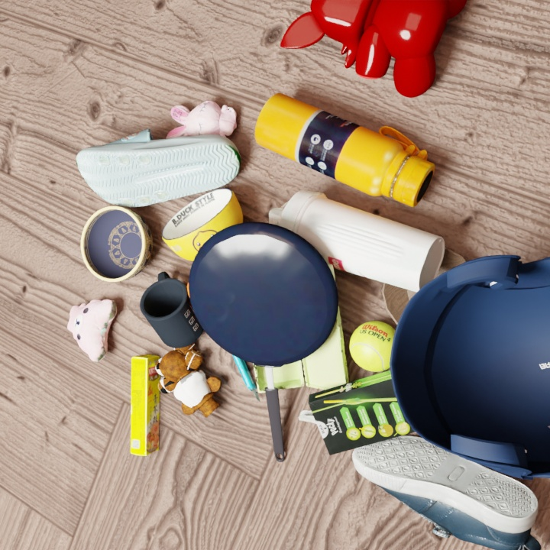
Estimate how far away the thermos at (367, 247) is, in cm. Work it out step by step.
Edges: (269, 210), (438, 271)
Actual size across the view ≈ 22.7 cm
Size in pixels = √((438 − 269)² + (271 − 210)²) = 180 px
Focal length ≈ 700 px
Depth = focal length × actual size ÷ size in pixels = 700 × 22.7 ÷ 180 = 88.3 cm
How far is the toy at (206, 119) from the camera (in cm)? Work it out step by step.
Edges: (170, 115), (237, 114)
Actual size across the view ≈ 9.7 cm
Size in pixels = √((237 − 170)² + (115 − 114)²) = 67 px
Depth = focal length × actual size ÷ size in pixels = 700 × 9.7 ÷ 67 = 101.3 cm
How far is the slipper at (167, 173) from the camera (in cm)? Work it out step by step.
Edges: (84, 181), (235, 144)
Actual size across the view ≈ 22.6 cm
Size in pixels = √((235 − 84)² + (181 − 144)²) = 155 px
Depth = focal length × actual size ÷ size in pixels = 700 × 22.6 ÷ 155 = 102.1 cm
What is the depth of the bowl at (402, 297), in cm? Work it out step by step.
Edges: (386, 310), (453, 250)
Actual size across the view ≈ 11.4 cm
Size in pixels = √((453 − 386)² + (310 − 250)²) = 90 px
Depth = focal length × actual size ÷ size in pixels = 700 × 11.4 ÷ 90 = 88.7 cm
